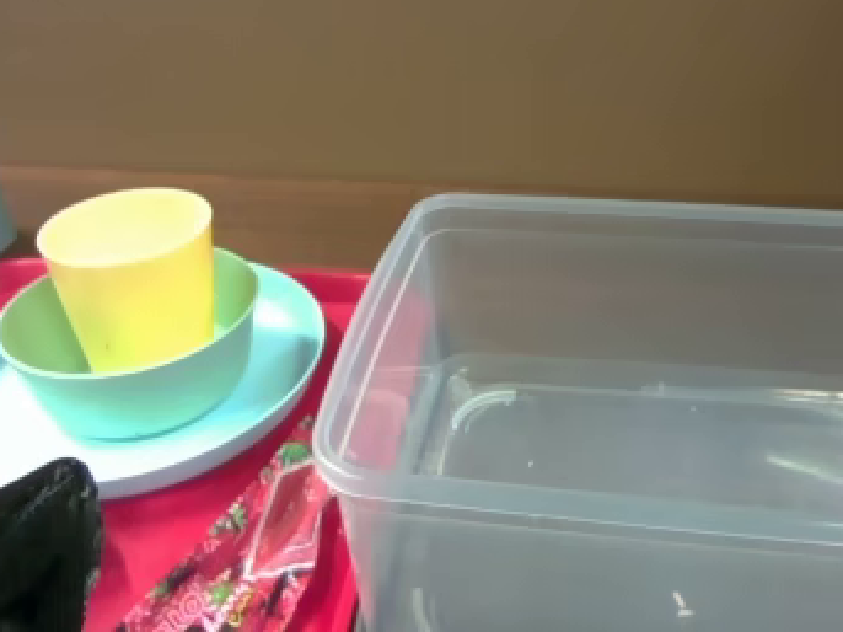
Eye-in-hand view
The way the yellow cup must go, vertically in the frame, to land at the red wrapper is down.
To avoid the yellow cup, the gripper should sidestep right.
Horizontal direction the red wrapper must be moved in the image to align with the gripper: right.
